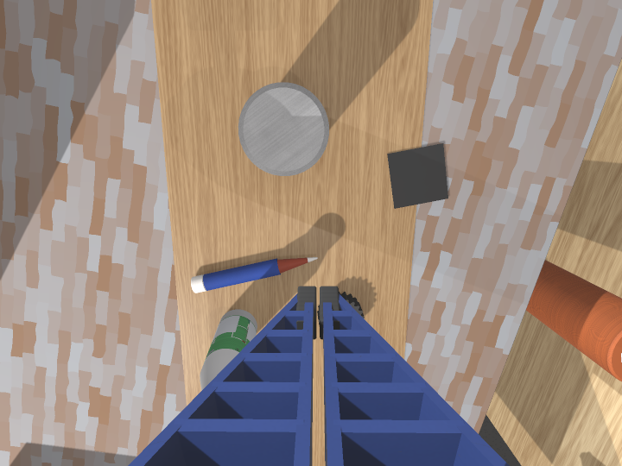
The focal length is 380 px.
distance from the tile seen at (x=418, y=175) to the marker seen at (x=245, y=273): 0.213 metres
camera proximity the can seen at (x=283, y=129) vs the marker seen at (x=245, y=273): the can
camera-to-tile seen at (x=418, y=175) distance: 0.406 metres
